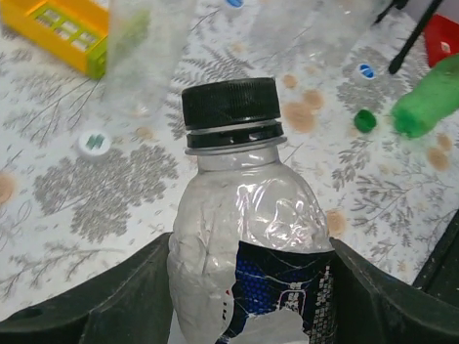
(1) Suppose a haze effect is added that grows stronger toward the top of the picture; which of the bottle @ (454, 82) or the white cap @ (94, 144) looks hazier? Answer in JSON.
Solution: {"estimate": "the bottle"}
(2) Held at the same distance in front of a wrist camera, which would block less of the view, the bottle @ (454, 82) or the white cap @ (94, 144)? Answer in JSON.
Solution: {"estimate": "the white cap"}
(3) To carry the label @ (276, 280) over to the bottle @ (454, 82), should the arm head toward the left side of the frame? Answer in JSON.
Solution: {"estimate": "no"}
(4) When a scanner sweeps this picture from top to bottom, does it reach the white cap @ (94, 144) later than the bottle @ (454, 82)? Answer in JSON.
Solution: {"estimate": "yes"}
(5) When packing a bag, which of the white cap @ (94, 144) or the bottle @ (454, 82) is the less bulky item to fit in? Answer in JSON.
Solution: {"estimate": "the white cap"}
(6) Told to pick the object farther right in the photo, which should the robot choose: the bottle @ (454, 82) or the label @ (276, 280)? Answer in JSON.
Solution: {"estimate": "the bottle"}
